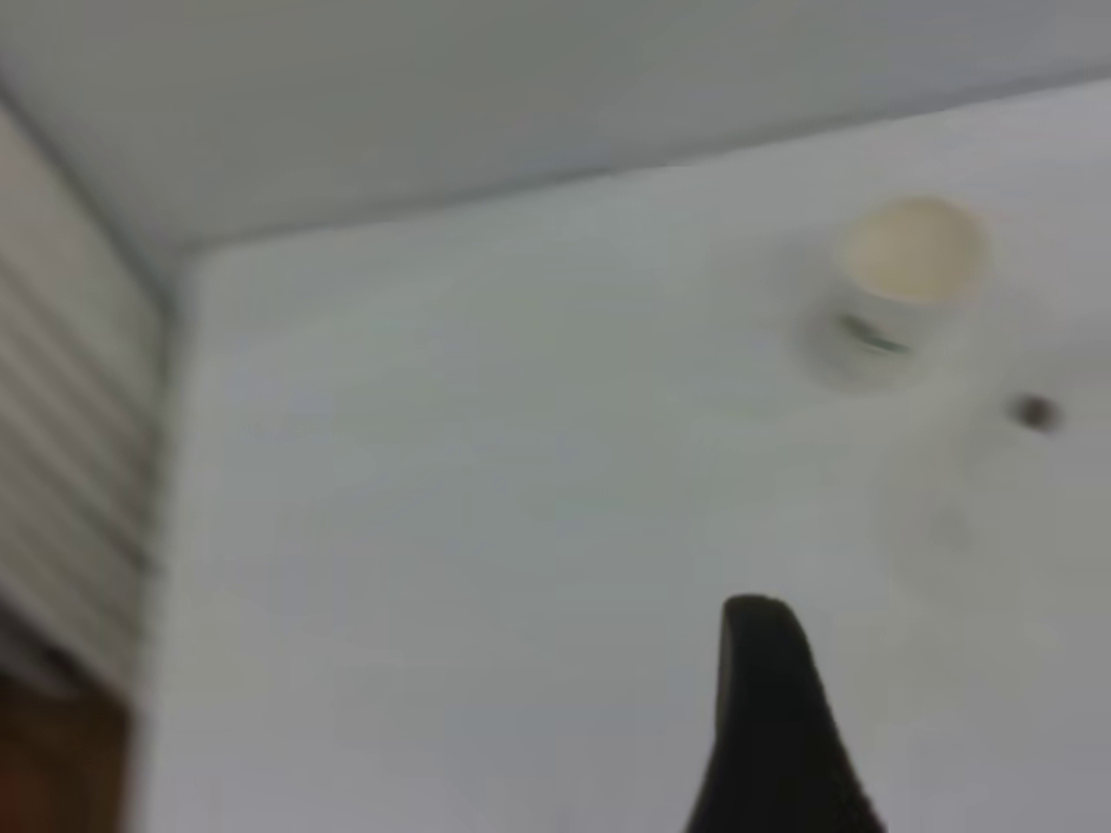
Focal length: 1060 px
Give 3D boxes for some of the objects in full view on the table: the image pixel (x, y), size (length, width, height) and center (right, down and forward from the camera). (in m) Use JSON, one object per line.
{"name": "white cup", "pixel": [907, 266], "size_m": [0.077, 0.072, 0.118], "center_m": [0.218, -0.071, 0.678]}

